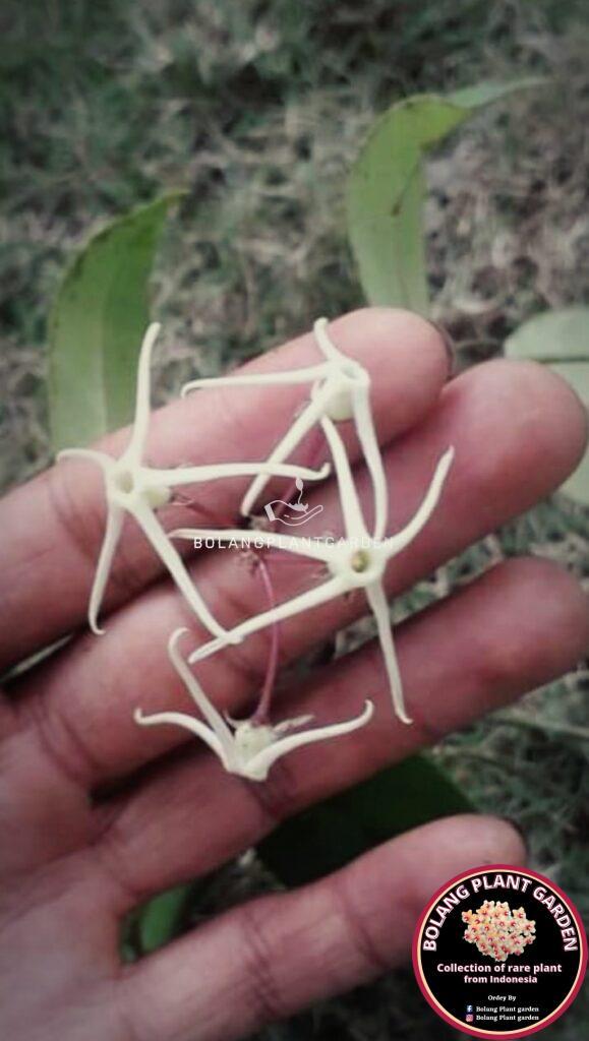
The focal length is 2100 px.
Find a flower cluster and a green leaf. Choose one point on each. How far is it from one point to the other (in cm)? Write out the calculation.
Flower cluster: pixel (334, 556), depth: about 26.6 cm
Green leaf: pixel (101, 327), depth: about 31.8 cm
Offset in the image plane: about 4.8 cm
Depth offset = 31.8 - 26.6 = 5.2 cm
Total distance = sqrt(offset in the image plane^2 + depth offset^2) = sqrt(4.8^2 + 5.2^2) = 7.1 cm
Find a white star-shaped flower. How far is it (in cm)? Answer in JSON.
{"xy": [156, 491], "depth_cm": 27.3}
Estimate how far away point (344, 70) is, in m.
0.359
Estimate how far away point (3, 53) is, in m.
0.363
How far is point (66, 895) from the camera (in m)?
0.310
